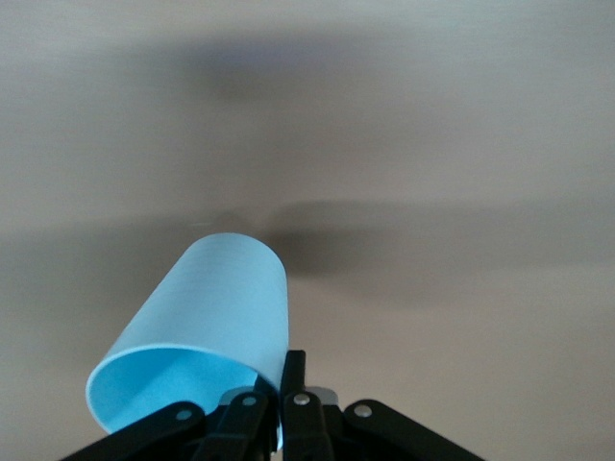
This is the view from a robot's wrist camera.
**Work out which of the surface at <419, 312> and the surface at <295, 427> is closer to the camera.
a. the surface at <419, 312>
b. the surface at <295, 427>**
b

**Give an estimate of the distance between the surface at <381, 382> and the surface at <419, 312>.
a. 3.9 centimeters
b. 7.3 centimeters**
b

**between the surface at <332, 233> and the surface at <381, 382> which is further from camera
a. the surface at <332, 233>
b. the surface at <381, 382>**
b

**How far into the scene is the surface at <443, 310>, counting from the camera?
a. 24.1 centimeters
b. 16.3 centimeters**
a

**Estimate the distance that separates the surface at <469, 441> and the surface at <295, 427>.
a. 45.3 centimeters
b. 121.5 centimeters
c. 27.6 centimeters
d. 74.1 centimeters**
c

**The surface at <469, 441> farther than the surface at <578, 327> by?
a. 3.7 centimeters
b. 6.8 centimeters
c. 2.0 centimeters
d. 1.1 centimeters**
b

